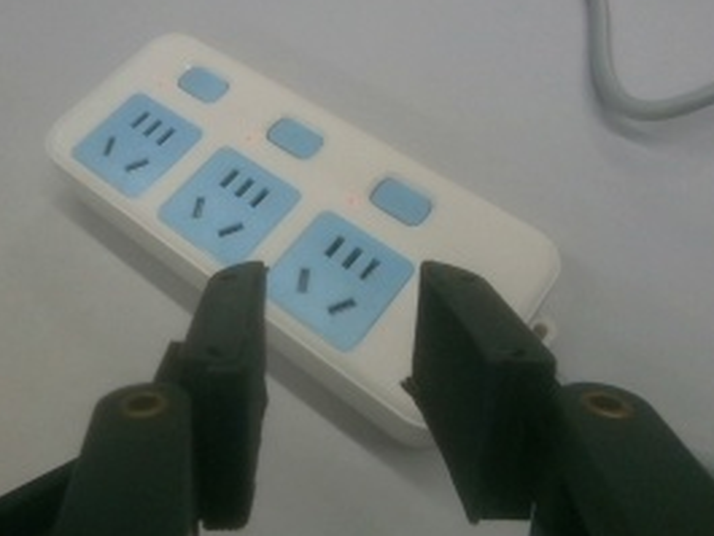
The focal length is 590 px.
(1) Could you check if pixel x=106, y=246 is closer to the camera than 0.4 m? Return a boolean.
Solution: True
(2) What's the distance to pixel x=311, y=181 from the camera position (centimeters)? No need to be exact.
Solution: 19 cm.
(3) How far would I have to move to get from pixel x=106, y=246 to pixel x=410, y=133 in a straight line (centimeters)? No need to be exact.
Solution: 12 cm.
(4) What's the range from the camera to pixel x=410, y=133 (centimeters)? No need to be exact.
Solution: 23 cm.
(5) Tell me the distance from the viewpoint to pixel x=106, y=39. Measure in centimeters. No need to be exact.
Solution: 25 cm.
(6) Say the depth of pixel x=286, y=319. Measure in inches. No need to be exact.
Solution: 6 in.
